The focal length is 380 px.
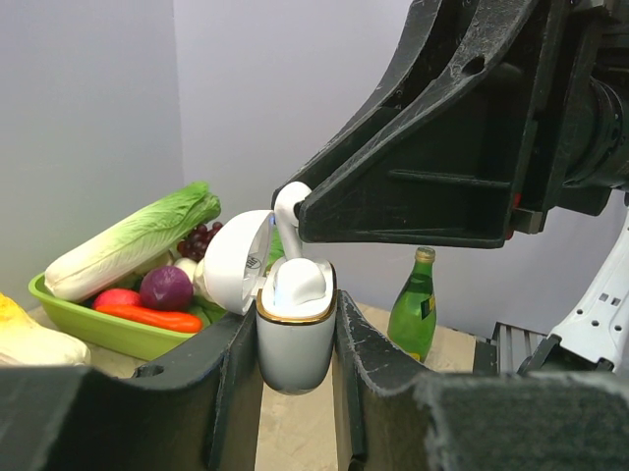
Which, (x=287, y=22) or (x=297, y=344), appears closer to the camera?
(x=297, y=344)

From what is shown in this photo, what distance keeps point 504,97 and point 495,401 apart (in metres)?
0.135

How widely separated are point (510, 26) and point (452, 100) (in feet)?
0.098

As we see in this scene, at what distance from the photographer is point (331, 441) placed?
44.8cm

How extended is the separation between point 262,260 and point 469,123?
3.55 inches

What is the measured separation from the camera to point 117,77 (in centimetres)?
70.2

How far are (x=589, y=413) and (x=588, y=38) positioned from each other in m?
0.151

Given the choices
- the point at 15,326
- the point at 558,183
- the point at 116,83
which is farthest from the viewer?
the point at 116,83

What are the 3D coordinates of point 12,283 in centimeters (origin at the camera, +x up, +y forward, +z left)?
(-7.1, 60.3, 49.1)

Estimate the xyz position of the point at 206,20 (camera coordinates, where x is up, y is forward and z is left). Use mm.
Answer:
(442, 767, 230)

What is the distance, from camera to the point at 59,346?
0.462 metres

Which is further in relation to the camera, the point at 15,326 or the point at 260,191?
the point at 260,191

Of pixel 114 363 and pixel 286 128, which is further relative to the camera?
pixel 286 128

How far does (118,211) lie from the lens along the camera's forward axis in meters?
0.759

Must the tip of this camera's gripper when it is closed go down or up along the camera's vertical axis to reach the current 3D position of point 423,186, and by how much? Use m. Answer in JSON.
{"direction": "up", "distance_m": 0.043}

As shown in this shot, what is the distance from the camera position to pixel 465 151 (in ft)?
0.471

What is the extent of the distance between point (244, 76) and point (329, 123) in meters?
0.207

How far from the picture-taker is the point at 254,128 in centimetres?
79.4

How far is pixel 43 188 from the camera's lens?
61.9 cm

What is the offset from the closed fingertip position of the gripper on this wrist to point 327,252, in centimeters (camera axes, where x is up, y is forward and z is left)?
(-0.5, 65.2, -2.3)

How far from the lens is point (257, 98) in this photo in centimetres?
77.3

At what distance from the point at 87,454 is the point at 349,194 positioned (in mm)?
104

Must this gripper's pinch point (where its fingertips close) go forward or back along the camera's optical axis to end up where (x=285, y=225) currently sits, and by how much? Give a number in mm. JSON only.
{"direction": "back", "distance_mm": 18}

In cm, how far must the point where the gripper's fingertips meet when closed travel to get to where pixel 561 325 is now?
36.3

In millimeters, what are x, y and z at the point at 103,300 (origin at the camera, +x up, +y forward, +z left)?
(-89, 542, 309)

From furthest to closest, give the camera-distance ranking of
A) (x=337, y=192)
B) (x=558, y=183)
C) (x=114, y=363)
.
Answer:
(x=114, y=363) > (x=558, y=183) > (x=337, y=192)

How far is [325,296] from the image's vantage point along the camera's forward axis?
10.9 cm
